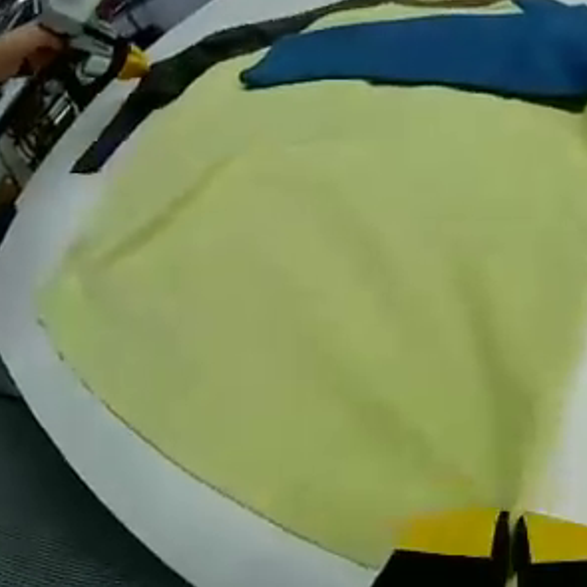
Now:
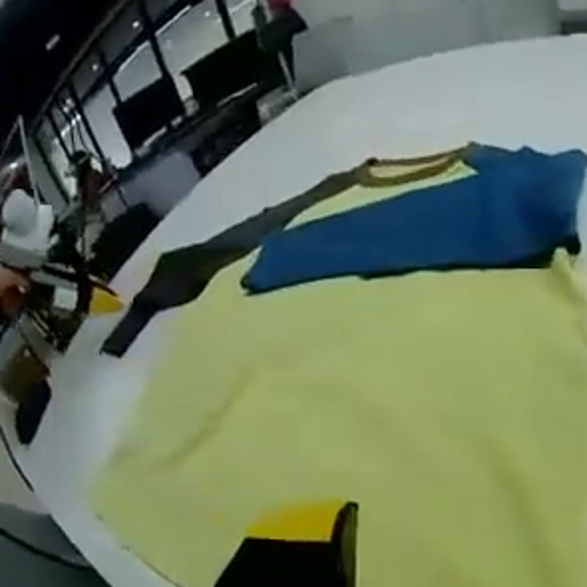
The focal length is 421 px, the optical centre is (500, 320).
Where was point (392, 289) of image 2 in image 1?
[403, 99]
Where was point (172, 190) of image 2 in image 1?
[184, 10]
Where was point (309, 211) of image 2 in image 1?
[331, 17]
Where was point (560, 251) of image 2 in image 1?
out of view
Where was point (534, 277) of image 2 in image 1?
[561, 118]
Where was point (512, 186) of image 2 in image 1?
[559, 29]
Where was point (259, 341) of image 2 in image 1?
[244, 135]
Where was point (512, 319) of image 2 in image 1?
[531, 150]
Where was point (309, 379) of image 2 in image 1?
[289, 175]
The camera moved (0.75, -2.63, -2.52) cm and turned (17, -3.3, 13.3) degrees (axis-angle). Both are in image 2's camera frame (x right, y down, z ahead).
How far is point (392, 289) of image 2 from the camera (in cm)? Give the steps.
Same point in image 1: (403, 99)
Lens distortion: too large to triangulate
Depth ≈ 28.0 cm
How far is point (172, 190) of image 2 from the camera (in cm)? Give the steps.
Same point in image 1: (184, 10)
Lens distortion: too large to triangulate
Depth ≈ 168.6 cm
